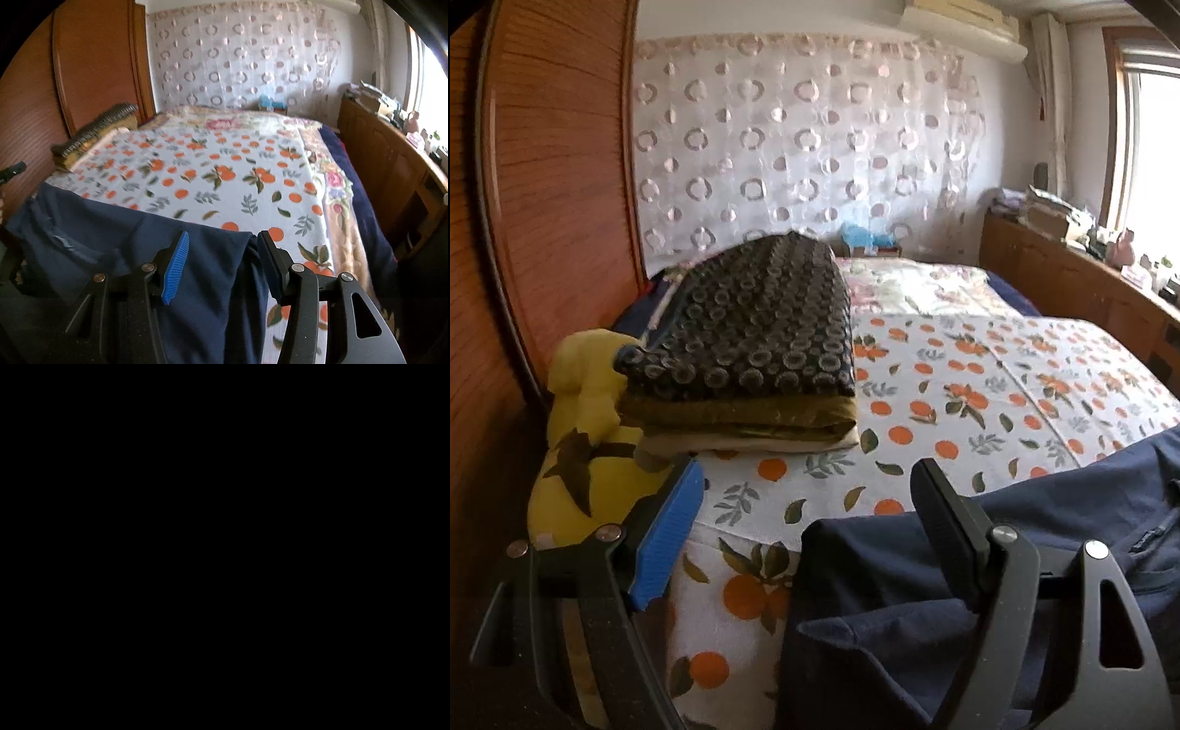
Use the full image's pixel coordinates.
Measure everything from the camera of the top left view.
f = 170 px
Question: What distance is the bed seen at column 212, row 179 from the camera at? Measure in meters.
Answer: 0.262 meters

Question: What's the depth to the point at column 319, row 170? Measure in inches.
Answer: 26.1 inches

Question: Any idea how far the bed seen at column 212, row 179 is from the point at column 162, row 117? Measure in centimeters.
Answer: 118.6 centimeters

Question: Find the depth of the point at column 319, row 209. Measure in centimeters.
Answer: 20.8 centimeters

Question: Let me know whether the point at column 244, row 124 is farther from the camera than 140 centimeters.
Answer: No

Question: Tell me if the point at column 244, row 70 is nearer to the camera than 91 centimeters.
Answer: No

